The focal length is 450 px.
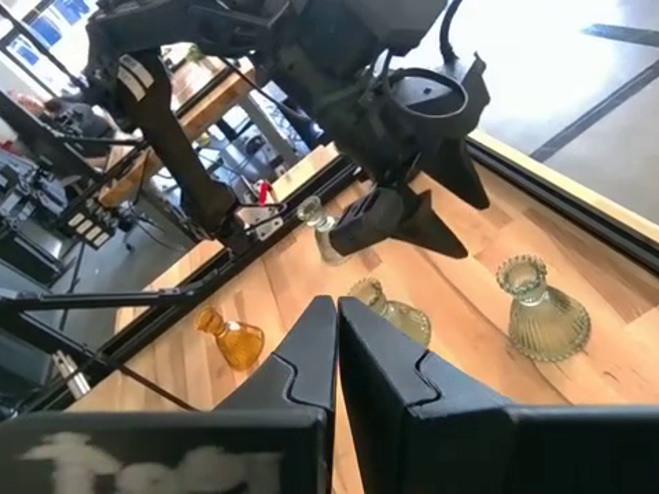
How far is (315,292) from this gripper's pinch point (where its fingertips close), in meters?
0.54

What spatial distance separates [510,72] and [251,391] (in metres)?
2.55

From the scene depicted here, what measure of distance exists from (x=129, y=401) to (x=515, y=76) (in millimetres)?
2220

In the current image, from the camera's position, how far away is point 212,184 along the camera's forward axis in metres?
0.67

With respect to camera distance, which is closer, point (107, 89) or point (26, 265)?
point (107, 89)

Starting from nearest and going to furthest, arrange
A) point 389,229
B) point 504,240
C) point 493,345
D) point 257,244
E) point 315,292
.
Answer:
1. point 389,229
2. point 493,345
3. point 504,240
4. point 315,292
5. point 257,244

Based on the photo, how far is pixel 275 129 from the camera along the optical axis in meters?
2.03

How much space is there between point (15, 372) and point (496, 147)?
3.16 m

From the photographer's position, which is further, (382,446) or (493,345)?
(493,345)

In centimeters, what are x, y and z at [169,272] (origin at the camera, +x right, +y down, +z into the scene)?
(-34.1, 5.4, 92.9)

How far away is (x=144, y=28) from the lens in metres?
0.37

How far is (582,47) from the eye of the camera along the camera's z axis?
2.08 m

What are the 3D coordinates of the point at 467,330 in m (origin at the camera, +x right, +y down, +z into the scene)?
(0.144, 0.087, 0.480)

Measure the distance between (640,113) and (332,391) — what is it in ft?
6.56

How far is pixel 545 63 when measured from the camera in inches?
84.62

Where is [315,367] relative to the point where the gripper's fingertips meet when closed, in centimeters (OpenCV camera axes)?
(-0.5, 0.1, -4.0)

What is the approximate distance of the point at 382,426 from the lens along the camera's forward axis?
0.242 ft

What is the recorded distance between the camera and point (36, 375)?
2.78 metres

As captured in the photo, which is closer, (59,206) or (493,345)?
(493,345)

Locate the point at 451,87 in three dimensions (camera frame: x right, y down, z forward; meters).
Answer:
(0.076, -0.101, 0.285)

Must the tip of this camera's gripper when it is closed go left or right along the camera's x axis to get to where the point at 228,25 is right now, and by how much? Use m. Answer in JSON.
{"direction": "left", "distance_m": 0.071}

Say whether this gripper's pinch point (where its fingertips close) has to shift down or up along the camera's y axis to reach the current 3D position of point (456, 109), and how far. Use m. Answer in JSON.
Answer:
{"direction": "up", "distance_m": 0.107}

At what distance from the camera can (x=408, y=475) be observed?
0.06 metres

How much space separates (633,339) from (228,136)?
3062 millimetres

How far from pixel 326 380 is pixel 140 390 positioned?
2.538 feet

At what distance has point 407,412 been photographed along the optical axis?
6.2cm

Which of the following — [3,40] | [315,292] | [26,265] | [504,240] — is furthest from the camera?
[26,265]
